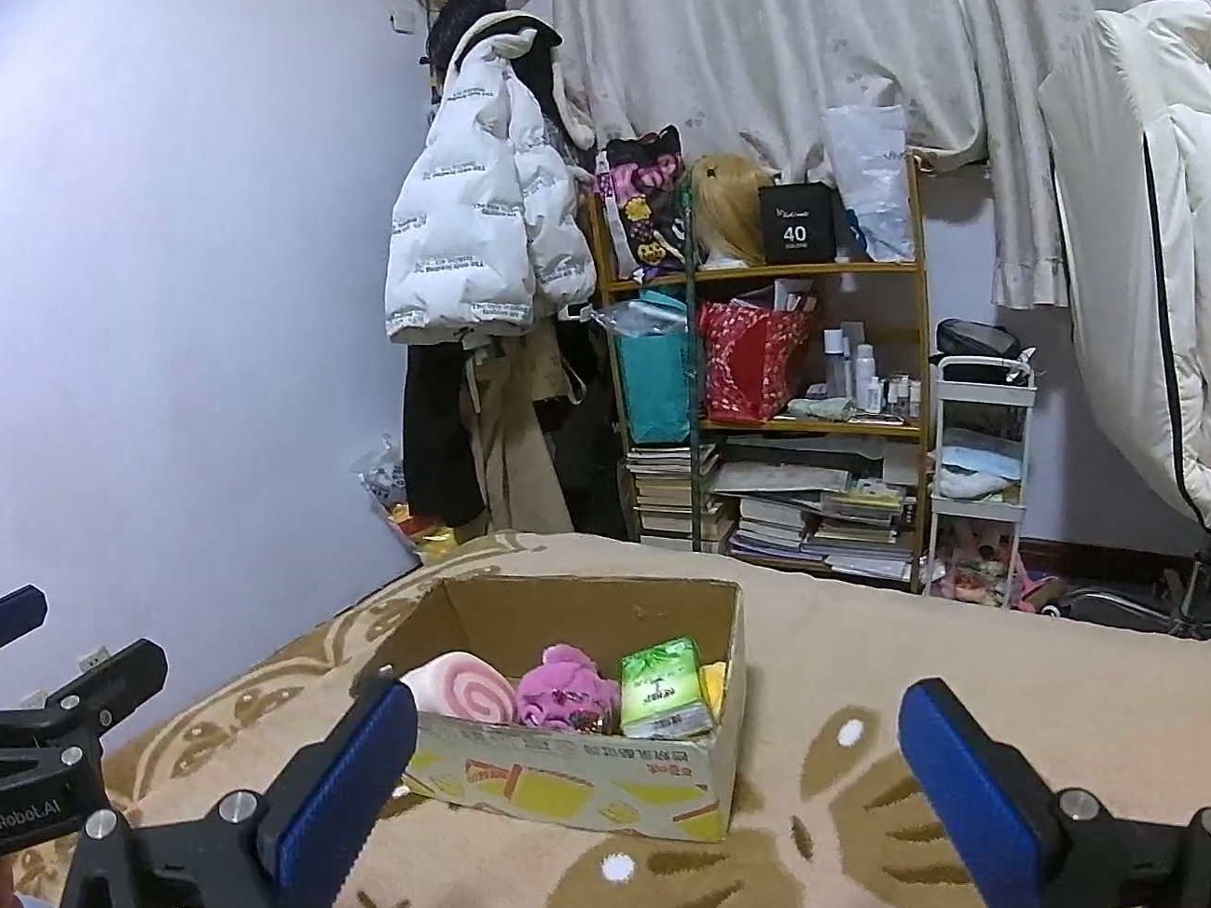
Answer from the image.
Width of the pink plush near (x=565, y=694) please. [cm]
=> about 5.7cm
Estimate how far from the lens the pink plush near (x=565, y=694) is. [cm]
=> about 30.2cm
